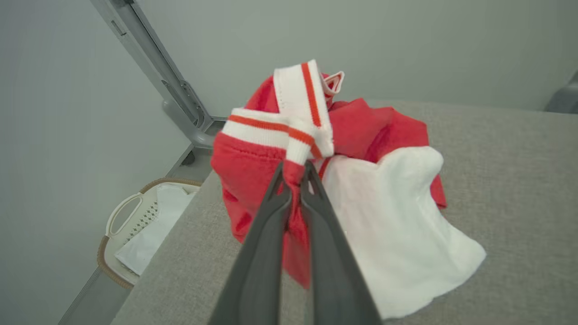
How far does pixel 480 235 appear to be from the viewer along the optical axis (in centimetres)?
14.5

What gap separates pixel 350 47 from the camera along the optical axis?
0.482 m

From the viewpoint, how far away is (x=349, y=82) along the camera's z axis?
54.8cm

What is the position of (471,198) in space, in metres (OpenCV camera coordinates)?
(0.138, 0.033, 0.162)

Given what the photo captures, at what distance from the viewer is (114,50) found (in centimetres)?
50.3

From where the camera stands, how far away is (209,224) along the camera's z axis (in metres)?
0.214

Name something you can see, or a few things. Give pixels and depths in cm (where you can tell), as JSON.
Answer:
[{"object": "laundry basket", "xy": [131, 225], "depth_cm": 53.9}, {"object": "grey metal post", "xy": [154, 68], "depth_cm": 61.0}, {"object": "garment", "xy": [361, 136]}]

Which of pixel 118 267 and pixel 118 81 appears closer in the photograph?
pixel 118 267

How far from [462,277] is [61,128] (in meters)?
0.656

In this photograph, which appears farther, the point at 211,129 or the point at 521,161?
the point at 211,129

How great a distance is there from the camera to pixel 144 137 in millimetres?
590

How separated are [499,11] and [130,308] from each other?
63.1 centimetres

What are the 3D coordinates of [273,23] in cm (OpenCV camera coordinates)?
(-3.5, -30.4, 50.2)

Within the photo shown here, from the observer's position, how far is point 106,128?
1.657 feet

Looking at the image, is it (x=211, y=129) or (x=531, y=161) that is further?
(x=211, y=129)

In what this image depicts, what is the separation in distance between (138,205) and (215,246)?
48.7cm

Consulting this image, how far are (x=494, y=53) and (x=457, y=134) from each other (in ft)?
1.091

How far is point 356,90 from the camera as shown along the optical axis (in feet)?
1.823
